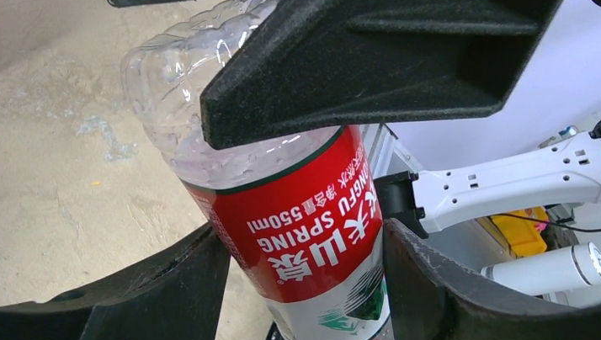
Determine the additional camera distance of pixel column 67, row 221 over pixel column 161, row 321. I need it in millimeters. Format: JSON
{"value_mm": 257}
Please report the distance between the lens and pixel column 434, row 196. I need it in millimeters. Format: JSON
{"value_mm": 400}
Report the point-to-point distance between pixel column 434, row 196 and pixel column 583, row 133. I need it in millimeters. Format: JSON
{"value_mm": 161}
